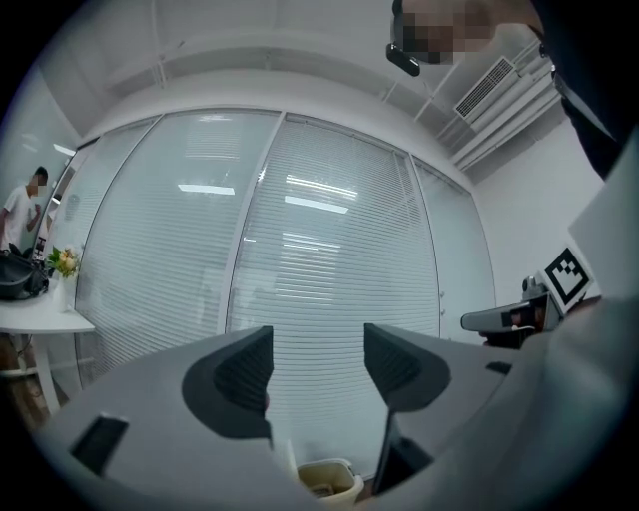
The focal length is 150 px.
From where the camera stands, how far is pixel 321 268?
571mm

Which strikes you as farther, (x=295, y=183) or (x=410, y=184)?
(x=410, y=184)

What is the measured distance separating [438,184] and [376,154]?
67.1 cm

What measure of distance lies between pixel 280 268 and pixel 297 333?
241 millimetres

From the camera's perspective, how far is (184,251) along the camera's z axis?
448mm

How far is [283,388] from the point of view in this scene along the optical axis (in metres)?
0.430

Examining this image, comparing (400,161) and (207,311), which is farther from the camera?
(400,161)

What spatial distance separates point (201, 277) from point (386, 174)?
108.1cm

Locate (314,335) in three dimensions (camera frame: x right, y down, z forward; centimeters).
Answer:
(-2.2, 29.2, 50.6)

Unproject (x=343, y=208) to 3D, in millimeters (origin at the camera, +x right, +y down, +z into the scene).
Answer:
(109, -216, 667)

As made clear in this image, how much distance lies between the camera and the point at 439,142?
1.351 metres

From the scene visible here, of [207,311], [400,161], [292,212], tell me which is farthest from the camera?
[400,161]

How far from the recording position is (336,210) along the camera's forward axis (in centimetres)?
65.3

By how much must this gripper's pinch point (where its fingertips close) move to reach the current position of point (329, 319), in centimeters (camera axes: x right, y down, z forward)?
(2.9, 18.7, 42.3)

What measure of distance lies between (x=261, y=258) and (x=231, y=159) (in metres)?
0.510

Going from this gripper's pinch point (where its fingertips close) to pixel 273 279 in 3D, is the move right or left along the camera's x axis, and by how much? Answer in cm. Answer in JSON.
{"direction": "left", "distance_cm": 17.5}

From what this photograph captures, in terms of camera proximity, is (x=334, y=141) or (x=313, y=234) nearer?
(x=313, y=234)

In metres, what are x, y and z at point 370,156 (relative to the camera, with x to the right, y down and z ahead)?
(0.322, -0.631, 0.831)

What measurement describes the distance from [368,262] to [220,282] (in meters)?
0.584

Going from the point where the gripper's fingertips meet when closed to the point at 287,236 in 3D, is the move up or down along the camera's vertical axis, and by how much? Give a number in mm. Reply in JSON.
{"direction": "up", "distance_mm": 127}

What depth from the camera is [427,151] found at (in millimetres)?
1110

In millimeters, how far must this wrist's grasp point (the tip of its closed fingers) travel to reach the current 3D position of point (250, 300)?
461

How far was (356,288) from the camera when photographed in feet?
1.929

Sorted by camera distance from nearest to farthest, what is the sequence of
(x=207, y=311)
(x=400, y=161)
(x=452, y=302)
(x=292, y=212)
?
(x=207, y=311), (x=292, y=212), (x=452, y=302), (x=400, y=161)

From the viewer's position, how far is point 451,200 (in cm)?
104.0

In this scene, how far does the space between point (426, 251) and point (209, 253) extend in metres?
1.043

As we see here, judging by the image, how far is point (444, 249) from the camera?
82.3 centimetres
